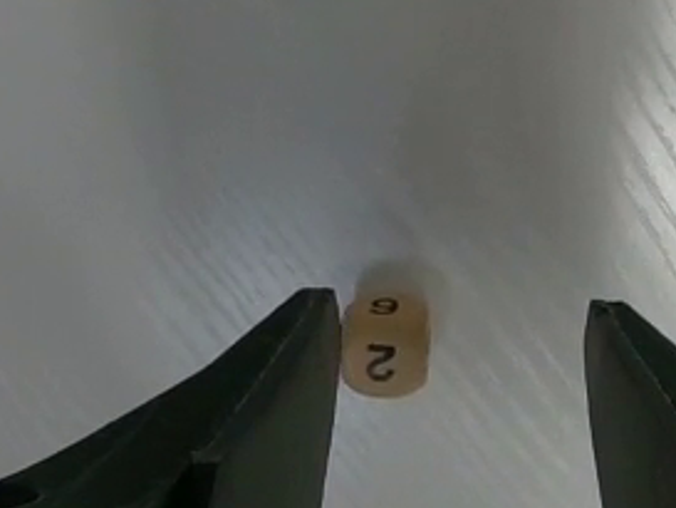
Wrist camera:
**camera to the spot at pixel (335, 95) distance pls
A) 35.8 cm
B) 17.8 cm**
B)

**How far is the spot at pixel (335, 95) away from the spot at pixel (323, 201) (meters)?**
0.021 m.

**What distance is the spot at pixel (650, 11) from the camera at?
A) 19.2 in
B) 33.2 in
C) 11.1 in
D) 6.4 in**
D)

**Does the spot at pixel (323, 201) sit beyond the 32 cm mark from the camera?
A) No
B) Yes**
A)

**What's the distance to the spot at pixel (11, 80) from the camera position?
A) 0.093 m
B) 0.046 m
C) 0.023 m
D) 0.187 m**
D)

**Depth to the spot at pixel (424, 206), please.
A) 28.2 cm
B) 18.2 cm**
B)

